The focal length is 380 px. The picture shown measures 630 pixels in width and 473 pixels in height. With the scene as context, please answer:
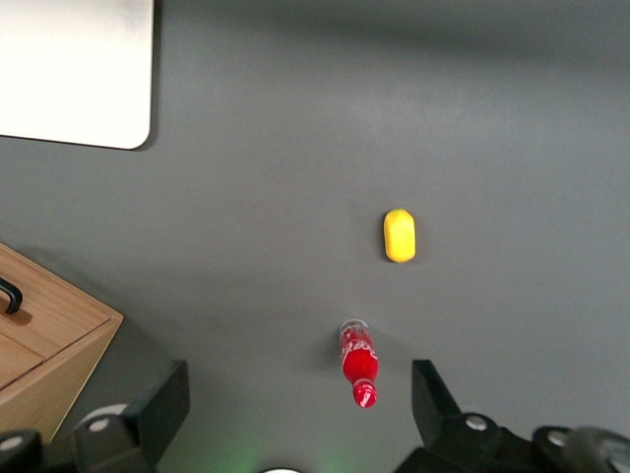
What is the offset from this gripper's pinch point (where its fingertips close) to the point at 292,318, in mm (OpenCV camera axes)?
(-36, 85, 484)

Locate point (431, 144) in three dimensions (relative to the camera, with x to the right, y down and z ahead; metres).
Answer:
(0.174, -0.144, 0.589)

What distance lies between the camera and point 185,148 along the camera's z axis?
0.589 m

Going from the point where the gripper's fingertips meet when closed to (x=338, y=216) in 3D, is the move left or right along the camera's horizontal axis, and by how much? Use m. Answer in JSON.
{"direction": "right", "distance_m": 0.039}

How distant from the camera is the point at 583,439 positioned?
0.096 metres

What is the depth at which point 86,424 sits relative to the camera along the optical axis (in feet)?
0.335

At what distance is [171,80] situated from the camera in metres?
0.571

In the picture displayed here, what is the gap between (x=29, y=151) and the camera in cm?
59.0

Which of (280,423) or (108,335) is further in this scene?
(280,423)

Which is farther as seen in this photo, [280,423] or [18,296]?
[280,423]

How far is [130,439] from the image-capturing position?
0.338 feet

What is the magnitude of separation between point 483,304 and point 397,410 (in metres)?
0.242

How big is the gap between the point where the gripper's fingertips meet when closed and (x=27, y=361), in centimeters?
46.5

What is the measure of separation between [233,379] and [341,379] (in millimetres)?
187

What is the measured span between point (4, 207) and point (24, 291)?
15.9cm

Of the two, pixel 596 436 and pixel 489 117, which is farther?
pixel 489 117

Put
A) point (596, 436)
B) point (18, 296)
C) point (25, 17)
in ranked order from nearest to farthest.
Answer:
point (596, 436)
point (18, 296)
point (25, 17)

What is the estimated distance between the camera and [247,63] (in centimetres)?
56.7

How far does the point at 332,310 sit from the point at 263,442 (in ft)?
0.920

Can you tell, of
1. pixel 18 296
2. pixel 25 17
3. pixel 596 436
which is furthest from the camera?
pixel 25 17

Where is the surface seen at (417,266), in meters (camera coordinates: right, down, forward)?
(0.161, 0.049, 0.623)

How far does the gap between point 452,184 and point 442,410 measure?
1.774 ft

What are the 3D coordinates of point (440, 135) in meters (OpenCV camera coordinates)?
(0.187, -0.157, 0.586)

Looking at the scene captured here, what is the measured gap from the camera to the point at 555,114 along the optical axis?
580 millimetres

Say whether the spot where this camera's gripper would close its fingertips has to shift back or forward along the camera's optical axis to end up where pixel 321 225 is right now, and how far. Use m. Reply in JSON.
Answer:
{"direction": "forward", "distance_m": 0.456}

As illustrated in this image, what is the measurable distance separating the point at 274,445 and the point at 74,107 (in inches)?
25.80

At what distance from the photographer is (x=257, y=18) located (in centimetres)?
55.6
